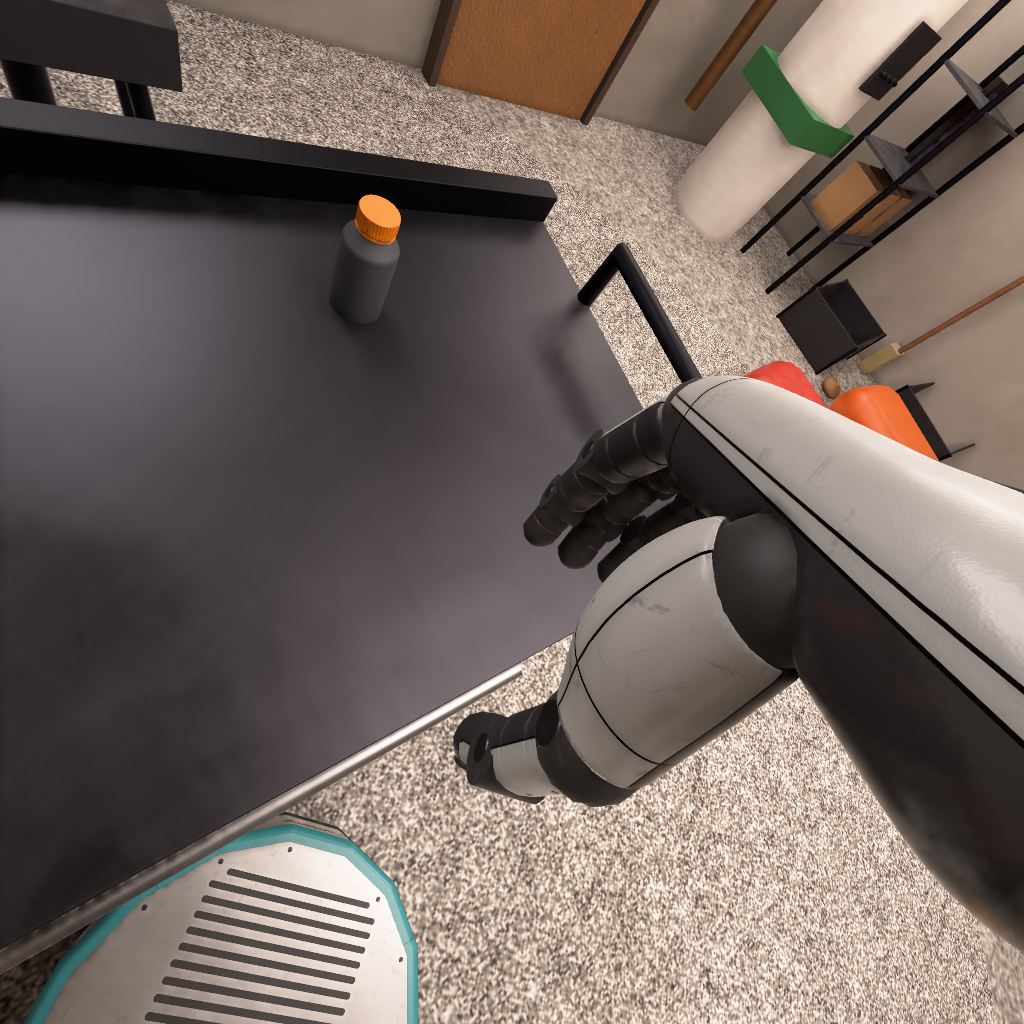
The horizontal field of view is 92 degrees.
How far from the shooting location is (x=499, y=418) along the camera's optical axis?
67.5 centimetres

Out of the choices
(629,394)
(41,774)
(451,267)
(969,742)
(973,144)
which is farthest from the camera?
(973,144)

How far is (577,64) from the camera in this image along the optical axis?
2818 millimetres

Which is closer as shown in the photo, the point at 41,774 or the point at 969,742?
the point at 969,742

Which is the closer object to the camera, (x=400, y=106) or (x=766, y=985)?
(x=766, y=985)

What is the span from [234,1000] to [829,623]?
4.030 feet

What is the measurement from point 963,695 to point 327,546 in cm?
50.7

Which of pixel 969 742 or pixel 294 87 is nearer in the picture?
pixel 969 742

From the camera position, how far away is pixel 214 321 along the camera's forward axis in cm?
53.9

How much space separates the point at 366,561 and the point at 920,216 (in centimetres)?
460.1

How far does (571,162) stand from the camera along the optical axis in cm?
293.0

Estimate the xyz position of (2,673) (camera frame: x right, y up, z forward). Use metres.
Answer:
(-0.376, -0.119, 0.364)

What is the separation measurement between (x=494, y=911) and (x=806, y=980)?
1.197 m

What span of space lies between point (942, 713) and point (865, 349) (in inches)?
188.49

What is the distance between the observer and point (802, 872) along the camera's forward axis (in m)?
1.798

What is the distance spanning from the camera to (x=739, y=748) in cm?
187.6

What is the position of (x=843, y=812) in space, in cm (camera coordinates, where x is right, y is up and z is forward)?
(134.5, -121.9, 200.0)

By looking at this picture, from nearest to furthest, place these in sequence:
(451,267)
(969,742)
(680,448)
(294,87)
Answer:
(969,742)
(680,448)
(451,267)
(294,87)

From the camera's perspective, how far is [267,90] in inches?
79.28

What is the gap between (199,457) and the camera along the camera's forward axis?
0.481m

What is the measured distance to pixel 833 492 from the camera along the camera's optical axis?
0.290 feet

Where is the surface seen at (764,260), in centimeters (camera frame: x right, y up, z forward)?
(190.1, 189.4, 371.4)

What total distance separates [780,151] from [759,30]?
3.648 feet
